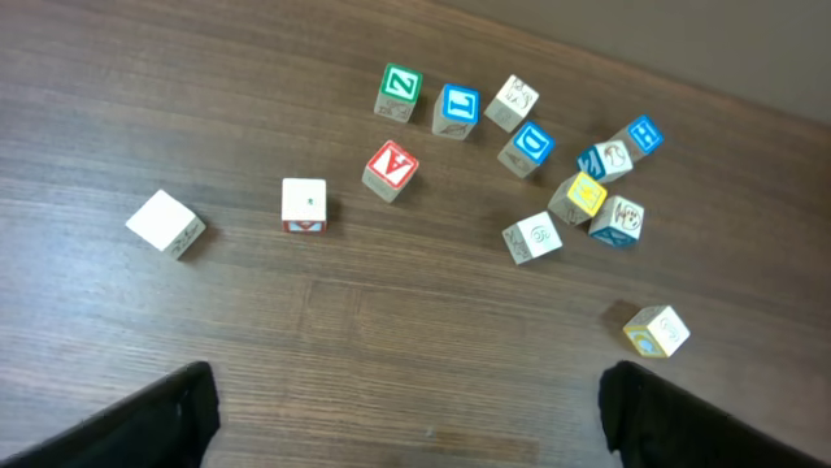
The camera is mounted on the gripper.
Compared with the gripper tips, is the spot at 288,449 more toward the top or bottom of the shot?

Bottom

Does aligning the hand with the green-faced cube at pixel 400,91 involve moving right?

No

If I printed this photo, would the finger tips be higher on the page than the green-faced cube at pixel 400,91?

No

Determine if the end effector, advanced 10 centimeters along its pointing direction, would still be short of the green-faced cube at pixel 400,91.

Yes

